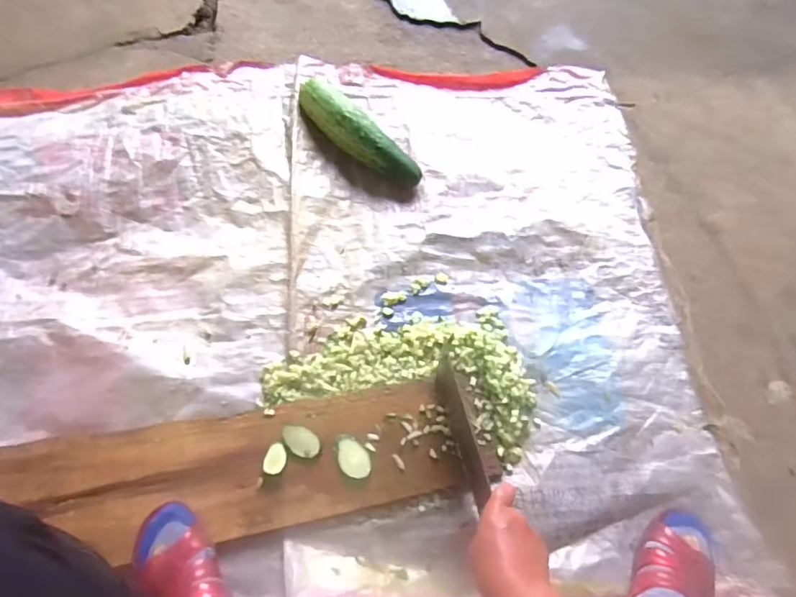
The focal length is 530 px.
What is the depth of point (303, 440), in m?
0.657
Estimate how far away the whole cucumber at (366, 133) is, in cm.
85.4
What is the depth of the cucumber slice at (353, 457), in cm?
66.0
